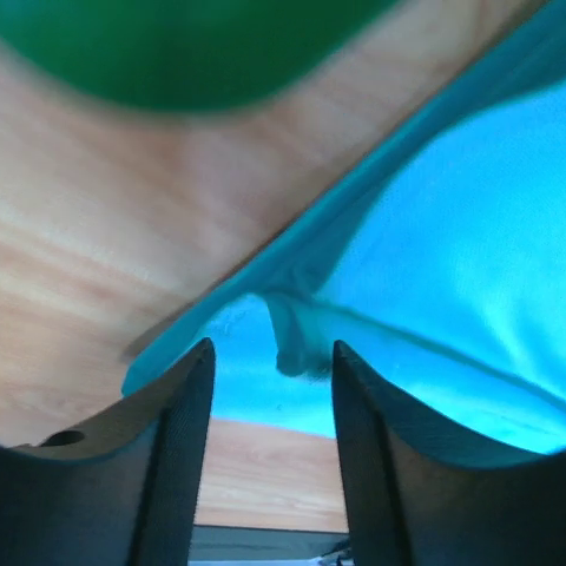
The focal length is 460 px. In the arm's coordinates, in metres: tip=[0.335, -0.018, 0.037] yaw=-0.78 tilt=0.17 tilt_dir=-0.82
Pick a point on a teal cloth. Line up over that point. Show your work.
Teal cloth: at (473, 258)
Going straight down, the gripper lands at: (261, 297)
Gap right in the picture ≈ 0.079 m
Gap up in the picture ≈ 0.005 m
Picture right, in the arm's axes = (cos(yaw), sin(yaw)) = (cos(-0.78), sin(-0.78)) = (0.711, -0.703)
Picture up, in the arm's axes = (-sin(yaw), cos(yaw)) = (0.703, 0.711)
Move = gap right × picture right + gap up × picture up = 0.079 × (0.711, -0.703) + 0.005 × (0.703, 0.711) = (0.060, -0.052) m
New position = tip + move = (0.335, -0.018) + (0.060, -0.052) = (0.395, -0.070) m
Length of the move = √(0.060² + (-0.052)²) = 0.079 m
Lined up already (within 0.02 m)? 0.079 ≥ 0.02, so no
